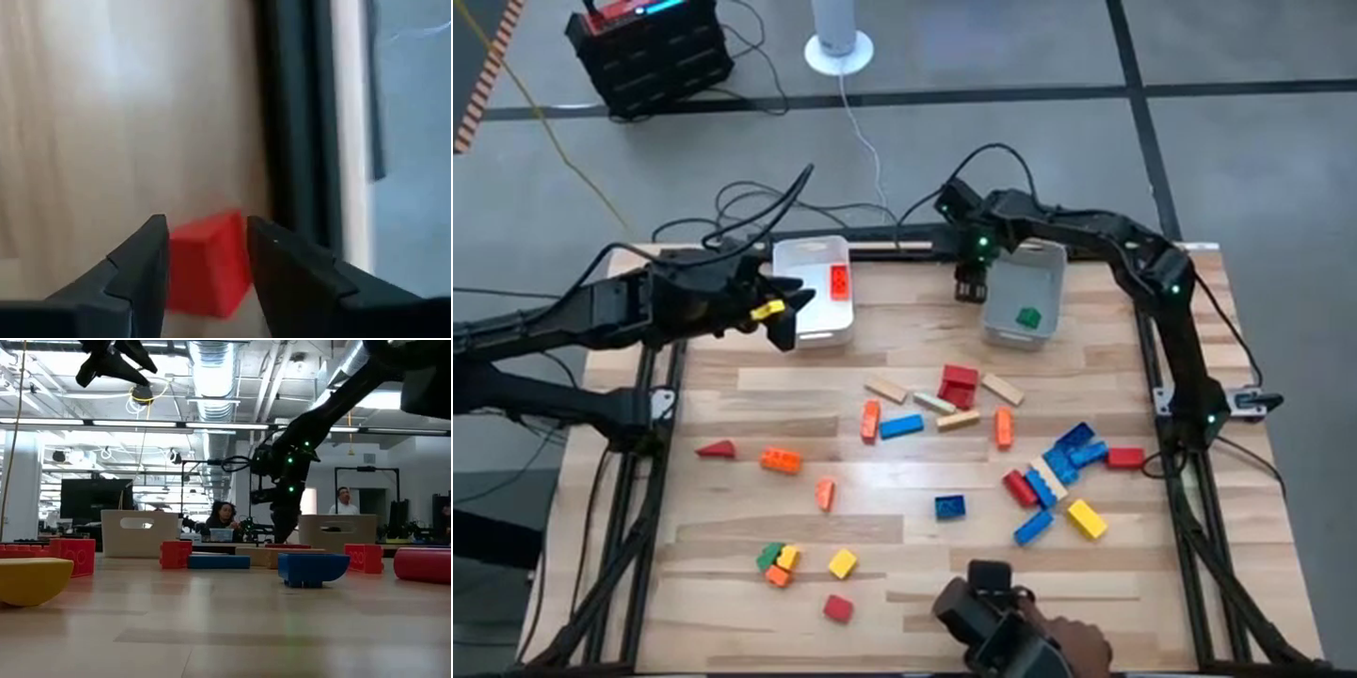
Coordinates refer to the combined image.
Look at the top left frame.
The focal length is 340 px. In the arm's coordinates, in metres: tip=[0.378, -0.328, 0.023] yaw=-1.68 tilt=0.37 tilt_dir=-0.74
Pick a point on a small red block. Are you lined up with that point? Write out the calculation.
Small red block: at (205, 270)
Spot straight below the gripper: (195, 218)
Offset right in the image ≈ 0.001 m
Offset up in the image ≈ -0.017 m
Image right, in the arm's axes = (cos(yaw), sin(yaw)) = (cos(-1.68), sin(-1.68)) = (-0.109, -0.994)
Image up, in the arm's axes = (-sin(yaw), cos(yaw)) = (0.994, -0.109)
Move = offset right * image right + offset up * image up = 0.001 * (-0.109, -0.994) + (-0.017) * (0.994, -0.109) = (-0.017, 0.001) m
New position = tip + move = (0.378, -0.328) + (-0.017, 0.001) = (0.361, -0.327) m
Length of the move = sqrt((-0.017)^2 + 0.001^2) = 0.017 m
Lined up (within 0.02 m)? 0.017 < 0.02, so yes
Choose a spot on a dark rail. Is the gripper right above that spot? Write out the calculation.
Dark rail: at (299, 119)
Spot straight below the gripper: (195, 218)
Offset right in the image ≈ 0.036 m
Offset up in the image ≈ 0.037 m
Image right, in the arm's axes = (cos(yaw), sin(yaw)) = (cos(-1.68), sin(-1.68)) = (-0.109, -0.994)
Image up, in the arm's axes = (-sin(yaw), cos(yaw)) = (0.994, -0.109)
Move = offset right * image right + offset up * image up = 0.036 * (-0.109, -0.994) + 0.037 * (0.994, -0.109) = (0.033, -0.040) m
New position = tip + move = (0.378, -0.328) + (0.033, -0.040) = (0.411, -0.368) m
Length of the move = sqrt(0.033^2 + (-0.040)^2) = 0.052 m
Lined up (within 0.02 m)? 0.052 >= 0.02, so no
